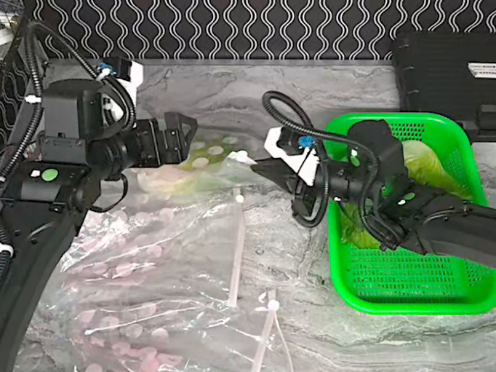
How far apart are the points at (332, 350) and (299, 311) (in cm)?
7.9
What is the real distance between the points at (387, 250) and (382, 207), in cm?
5.3
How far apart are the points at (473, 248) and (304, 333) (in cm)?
37.1
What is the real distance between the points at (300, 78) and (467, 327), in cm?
59.9
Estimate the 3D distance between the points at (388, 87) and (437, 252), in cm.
60.7
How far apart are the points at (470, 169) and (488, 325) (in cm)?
25.3
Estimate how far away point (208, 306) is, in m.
0.847
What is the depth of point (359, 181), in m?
0.694
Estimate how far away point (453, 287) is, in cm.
90.3
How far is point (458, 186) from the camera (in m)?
0.912
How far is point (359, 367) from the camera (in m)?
0.828
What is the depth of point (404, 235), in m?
0.663
